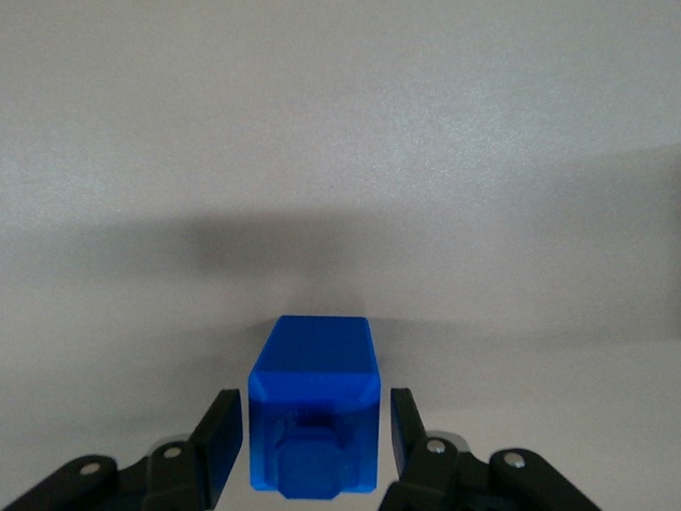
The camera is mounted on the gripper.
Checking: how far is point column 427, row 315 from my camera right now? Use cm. 20.9 cm
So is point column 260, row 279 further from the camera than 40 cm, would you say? no
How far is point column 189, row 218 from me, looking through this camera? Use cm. 20.1 cm
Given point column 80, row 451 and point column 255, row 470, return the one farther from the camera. point column 80, row 451
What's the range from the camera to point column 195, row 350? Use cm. 21.1 cm
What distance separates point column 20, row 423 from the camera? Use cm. 21.7 cm
